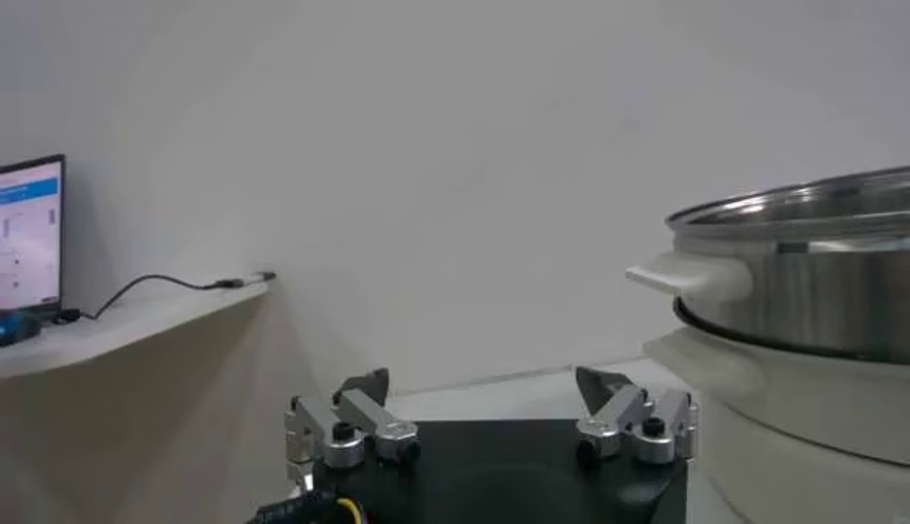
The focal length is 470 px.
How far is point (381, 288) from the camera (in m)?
0.69
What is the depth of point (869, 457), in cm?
23.9
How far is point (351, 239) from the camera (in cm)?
68.2
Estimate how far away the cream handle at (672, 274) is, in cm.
30.6
